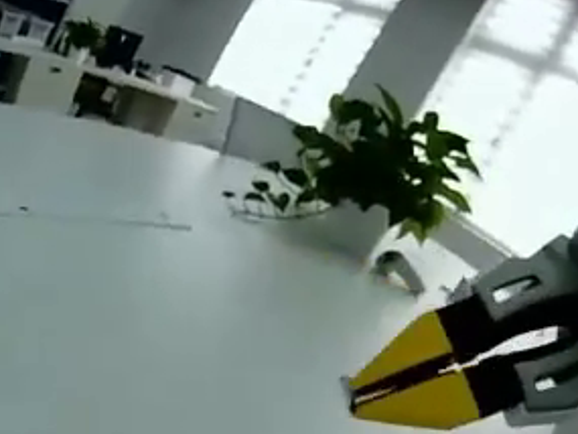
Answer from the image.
sensor-to-pixel (94,88) distance (meters) ... 3.61
distant one of pixel (86,343), the potted plant seen at (368,163) ... potted plant seen at (368,163)
pixel (74,108) rearward offset from pixel (574,25) (meters) ... 1.36
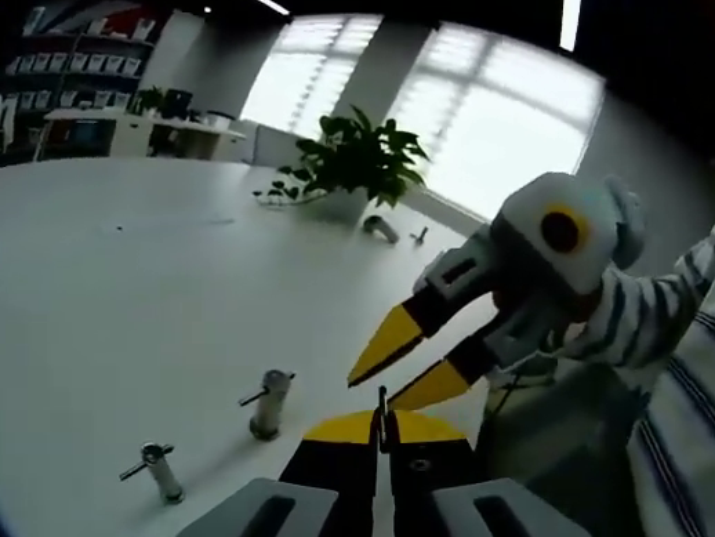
sensor-to-potted plant seen at (352,160) distance (meters) ... 0.84
distant one of pixel (418,289), pixel (395,286) ... pixel (395,286)
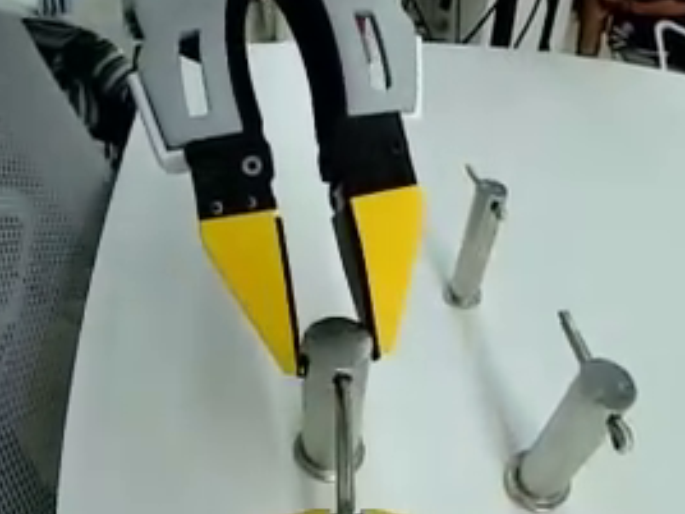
sensor-to-pixel (433,49) distance (meters) ... 0.54
distant one of pixel (167,397), pixel (392,507) ... pixel (167,397)
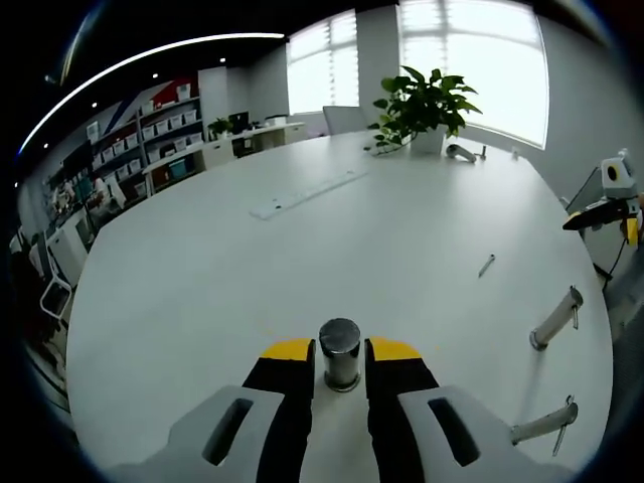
sensor-to-pixel (160,175) distance (meters) ... 3.19
distant one of the bare metal pin seen at (341,354), the potted plant seen at (423,101) ... potted plant
